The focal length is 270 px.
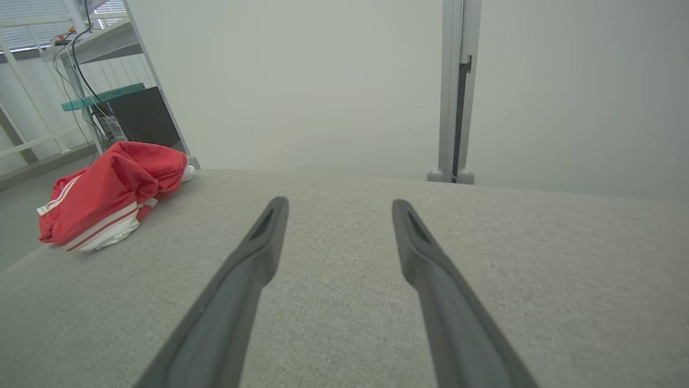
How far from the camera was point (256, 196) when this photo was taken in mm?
412

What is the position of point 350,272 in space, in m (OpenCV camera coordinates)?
(0.007, 0.076, 0.244)

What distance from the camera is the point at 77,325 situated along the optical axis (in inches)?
9.48

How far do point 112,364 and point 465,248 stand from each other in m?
0.321

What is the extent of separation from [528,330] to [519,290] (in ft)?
0.110

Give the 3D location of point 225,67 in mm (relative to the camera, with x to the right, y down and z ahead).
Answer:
(-347, -368, 774)

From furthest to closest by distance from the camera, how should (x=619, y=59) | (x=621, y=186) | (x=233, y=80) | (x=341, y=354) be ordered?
(x=233, y=80) > (x=621, y=186) > (x=619, y=59) > (x=341, y=354)

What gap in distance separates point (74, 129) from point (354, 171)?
3031 mm

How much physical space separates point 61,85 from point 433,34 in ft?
10.420

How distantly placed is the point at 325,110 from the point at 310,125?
0.232 ft

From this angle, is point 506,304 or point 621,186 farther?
point 621,186

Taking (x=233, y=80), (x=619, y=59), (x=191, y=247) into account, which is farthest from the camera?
(x=233, y=80)

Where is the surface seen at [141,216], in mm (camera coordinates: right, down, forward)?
(-316, 41, 405)

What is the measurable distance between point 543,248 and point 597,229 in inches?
2.80

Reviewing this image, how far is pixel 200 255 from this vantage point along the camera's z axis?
299 millimetres

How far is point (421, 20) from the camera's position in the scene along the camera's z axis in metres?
0.516

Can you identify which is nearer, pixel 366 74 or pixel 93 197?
pixel 93 197

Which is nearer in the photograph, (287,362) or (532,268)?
(287,362)

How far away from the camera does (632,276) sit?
19.8 centimetres

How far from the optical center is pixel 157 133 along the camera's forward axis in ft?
6.452

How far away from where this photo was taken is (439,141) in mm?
624

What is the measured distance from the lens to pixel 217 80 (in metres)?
0.812

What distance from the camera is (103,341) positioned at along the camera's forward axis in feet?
0.724
